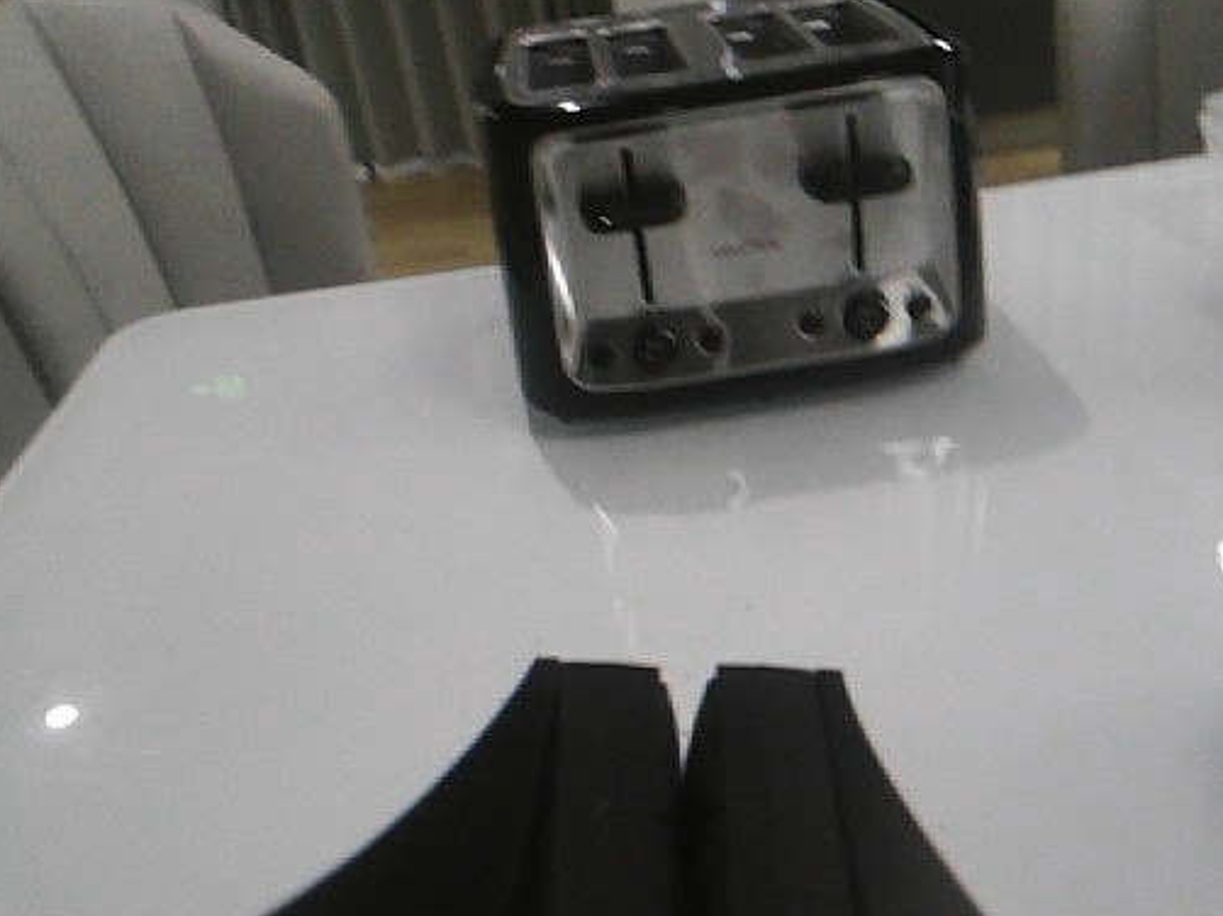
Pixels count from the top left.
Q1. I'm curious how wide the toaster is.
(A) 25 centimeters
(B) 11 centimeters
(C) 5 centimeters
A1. A

